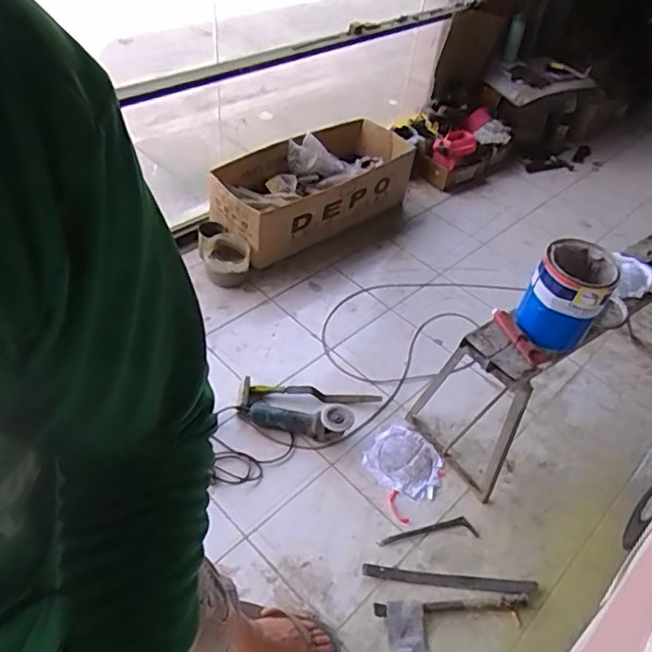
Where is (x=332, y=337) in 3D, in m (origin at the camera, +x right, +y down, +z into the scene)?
(0.024, 0.040, 2.031)

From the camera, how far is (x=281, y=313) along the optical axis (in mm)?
2121

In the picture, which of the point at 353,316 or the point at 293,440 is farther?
the point at 353,316

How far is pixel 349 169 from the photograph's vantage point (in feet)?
8.50

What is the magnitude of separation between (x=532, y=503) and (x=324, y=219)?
1.27 meters

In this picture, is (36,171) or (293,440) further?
(293,440)

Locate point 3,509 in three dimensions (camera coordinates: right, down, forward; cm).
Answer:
(-14.9, 8.5, 26.2)

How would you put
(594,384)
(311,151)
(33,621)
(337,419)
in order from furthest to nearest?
(311,151) → (594,384) → (337,419) → (33,621)

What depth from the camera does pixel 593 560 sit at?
57.93 inches

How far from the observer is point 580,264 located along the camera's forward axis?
4.440 feet

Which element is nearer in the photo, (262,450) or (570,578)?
(570,578)

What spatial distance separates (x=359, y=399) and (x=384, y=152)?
146.6 cm

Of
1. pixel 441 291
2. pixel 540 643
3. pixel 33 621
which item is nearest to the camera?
pixel 33 621

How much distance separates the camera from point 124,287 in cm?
24.8

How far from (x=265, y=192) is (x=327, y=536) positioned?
146.1cm

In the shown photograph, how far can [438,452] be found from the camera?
1698 mm

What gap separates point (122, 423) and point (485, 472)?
4.838 feet

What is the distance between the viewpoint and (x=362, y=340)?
6.657 feet

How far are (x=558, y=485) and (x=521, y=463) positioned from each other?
0.387 ft

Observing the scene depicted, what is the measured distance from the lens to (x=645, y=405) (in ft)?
6.39

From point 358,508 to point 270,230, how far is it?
114.5cm

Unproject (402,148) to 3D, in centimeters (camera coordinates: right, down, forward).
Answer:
(36.9, -86.1, 275.0)

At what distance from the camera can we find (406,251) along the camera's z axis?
8.029 ft
